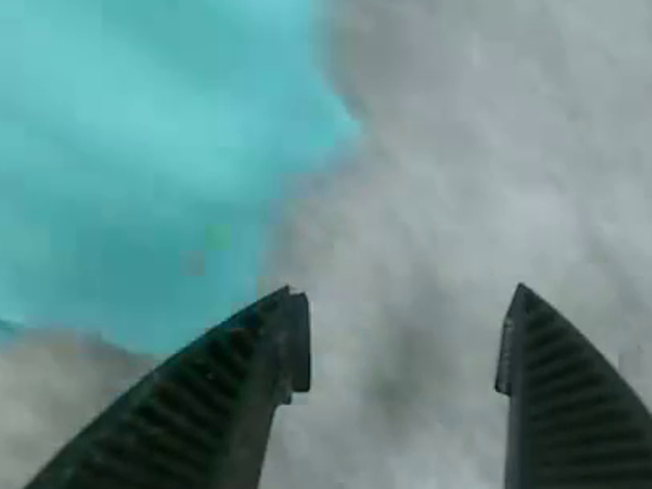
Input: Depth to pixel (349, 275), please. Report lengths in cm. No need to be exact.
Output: 16 cm
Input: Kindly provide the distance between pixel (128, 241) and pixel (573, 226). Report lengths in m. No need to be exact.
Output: 0.10 m
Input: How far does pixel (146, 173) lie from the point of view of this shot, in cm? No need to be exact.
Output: 15 cm
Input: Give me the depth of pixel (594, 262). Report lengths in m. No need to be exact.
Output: 0.16 m
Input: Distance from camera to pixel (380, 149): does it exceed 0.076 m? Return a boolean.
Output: true
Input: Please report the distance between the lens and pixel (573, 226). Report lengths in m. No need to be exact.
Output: 0.16 m
